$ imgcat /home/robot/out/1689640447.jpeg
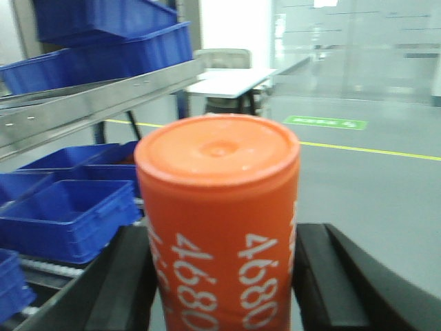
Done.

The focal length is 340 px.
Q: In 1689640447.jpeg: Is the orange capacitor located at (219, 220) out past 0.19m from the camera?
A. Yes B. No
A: B. No
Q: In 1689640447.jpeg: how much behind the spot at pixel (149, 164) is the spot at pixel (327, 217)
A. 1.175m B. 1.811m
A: B. 1.811m
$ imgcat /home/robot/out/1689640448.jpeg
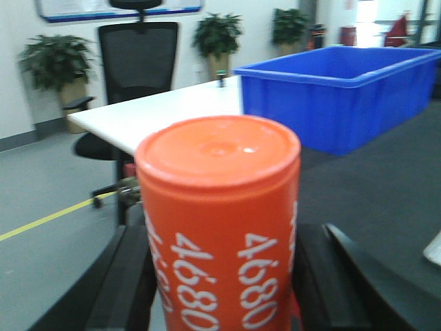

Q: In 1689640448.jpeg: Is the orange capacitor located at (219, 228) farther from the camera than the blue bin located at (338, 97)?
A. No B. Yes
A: A. No
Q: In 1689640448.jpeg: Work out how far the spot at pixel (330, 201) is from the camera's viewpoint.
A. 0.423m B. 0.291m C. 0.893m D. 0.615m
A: D. 0.615m
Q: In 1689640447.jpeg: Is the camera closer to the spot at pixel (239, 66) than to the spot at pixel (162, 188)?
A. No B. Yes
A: A. No
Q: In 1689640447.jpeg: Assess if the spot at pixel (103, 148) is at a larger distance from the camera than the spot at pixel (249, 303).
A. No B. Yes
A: B. Yes
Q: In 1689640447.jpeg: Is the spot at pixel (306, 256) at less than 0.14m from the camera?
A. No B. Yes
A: B. Yes
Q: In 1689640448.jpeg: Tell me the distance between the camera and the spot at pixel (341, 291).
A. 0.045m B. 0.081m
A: B. 0.081m
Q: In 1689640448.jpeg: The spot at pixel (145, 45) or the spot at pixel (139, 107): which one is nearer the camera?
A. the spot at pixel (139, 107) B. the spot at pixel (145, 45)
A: A. the spot at pixel (139, 107)
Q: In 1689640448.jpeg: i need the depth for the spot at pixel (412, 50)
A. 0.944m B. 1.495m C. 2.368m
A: A. 0.944m
